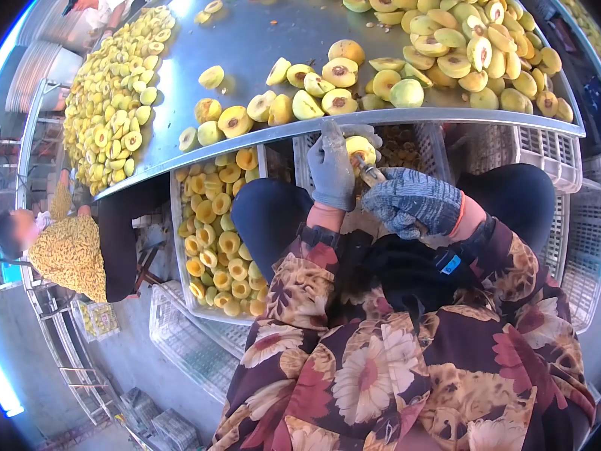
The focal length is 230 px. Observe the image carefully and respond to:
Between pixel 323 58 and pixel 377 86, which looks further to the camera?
pixel 323 58

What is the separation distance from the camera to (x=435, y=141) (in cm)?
44.6

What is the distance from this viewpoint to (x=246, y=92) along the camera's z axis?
0.44 metres

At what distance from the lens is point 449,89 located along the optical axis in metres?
0.32

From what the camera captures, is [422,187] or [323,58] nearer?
[422,187]

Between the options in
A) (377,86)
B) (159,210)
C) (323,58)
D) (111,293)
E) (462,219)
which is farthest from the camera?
(159,210)

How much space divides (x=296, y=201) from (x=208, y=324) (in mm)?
608

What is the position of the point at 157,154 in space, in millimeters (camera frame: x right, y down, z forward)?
(-404, -200, 539)

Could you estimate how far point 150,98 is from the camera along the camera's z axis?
532mm

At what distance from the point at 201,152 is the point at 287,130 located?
191 mm

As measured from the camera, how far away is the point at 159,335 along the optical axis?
2.750 ft

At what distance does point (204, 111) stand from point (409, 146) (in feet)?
1.88

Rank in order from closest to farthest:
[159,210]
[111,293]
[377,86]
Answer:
[377,86] < [111,293] < [159,210]

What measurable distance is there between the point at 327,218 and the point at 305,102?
0.19 meters

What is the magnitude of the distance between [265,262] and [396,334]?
237mm

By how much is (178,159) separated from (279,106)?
255 mm

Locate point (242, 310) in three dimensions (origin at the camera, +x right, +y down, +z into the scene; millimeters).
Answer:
(-176, 254, 649)

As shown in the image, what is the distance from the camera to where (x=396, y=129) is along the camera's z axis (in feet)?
2.15

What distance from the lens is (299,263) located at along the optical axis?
30.9 cm

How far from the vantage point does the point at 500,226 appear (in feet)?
0.67

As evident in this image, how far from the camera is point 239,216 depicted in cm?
38.8

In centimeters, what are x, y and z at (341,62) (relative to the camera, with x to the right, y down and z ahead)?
(7.1, -29.2, 33.2)
